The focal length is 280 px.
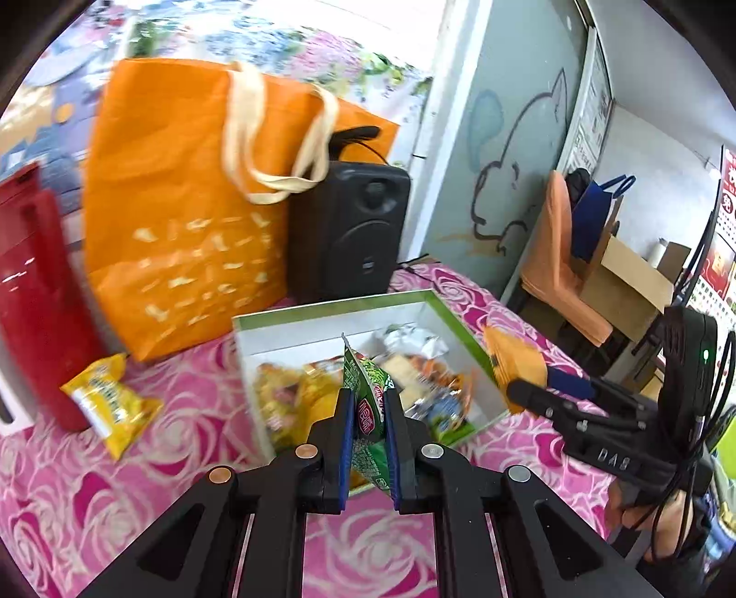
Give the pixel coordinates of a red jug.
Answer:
(32, 295)

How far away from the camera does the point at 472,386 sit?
1.165ft

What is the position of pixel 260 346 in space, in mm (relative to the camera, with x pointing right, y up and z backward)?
(-133, -28, -325)

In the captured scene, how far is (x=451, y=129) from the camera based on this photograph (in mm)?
431

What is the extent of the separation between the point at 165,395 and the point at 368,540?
266 mm

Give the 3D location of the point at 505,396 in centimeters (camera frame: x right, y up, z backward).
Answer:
(10.3, -5.6, -19.4)

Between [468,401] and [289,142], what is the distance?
0.388m

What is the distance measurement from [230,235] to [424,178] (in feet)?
1.259

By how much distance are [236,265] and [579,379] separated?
0.378 m

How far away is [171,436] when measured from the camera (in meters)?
0.227

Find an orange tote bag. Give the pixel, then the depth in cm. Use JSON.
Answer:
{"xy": [193, 207], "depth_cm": 23.3}

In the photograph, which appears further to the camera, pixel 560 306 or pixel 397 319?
pixel 560 306

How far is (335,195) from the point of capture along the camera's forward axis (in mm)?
268

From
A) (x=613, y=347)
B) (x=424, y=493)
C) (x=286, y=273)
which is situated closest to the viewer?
(x=424, y=493)

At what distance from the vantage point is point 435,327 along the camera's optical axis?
414 mm

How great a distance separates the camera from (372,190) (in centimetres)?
28.9

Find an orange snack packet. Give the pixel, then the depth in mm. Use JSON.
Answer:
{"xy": [511, 357], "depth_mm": 189}

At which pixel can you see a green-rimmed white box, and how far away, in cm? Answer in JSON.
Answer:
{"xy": [322, 311], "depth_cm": 33.6}

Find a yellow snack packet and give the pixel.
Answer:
[111,403]

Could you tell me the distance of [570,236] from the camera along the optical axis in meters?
0.963

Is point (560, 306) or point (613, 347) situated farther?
point (613, 347)

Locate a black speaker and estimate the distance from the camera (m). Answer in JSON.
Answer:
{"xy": [352, 230], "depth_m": 0.300}

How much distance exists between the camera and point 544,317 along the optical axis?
3.901ft
